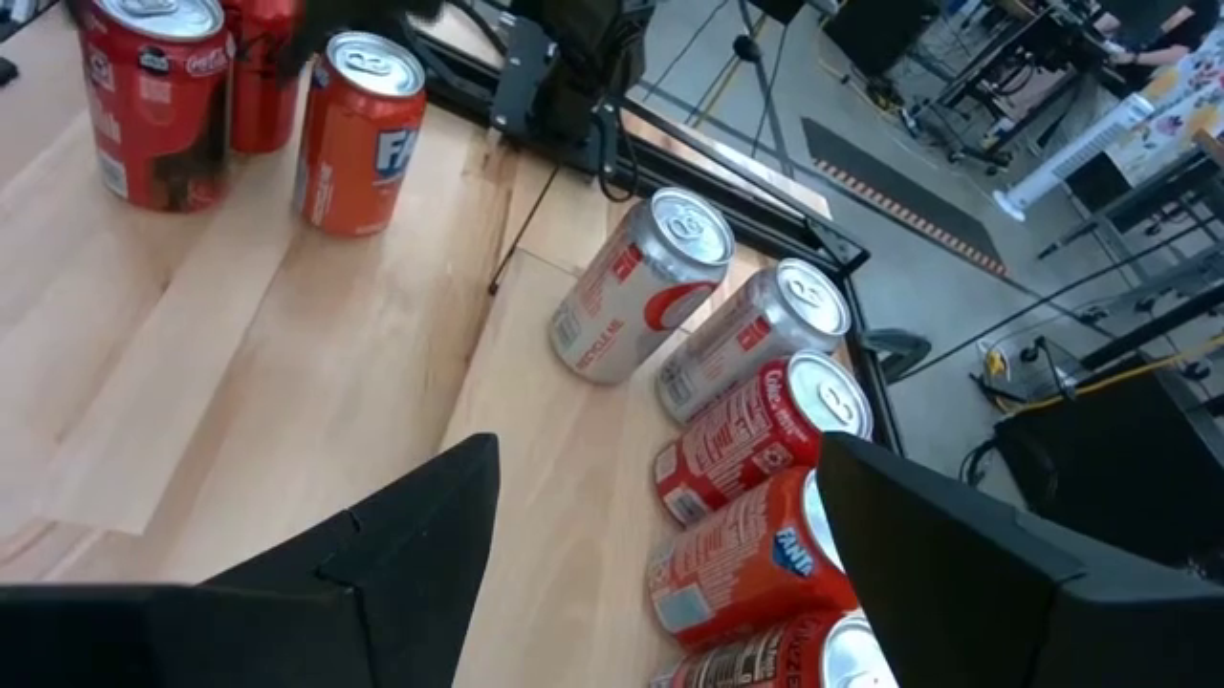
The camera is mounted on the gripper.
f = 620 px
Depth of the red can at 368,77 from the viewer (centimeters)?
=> 34.6 centimeters.
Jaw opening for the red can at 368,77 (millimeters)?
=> 62 millimeters.
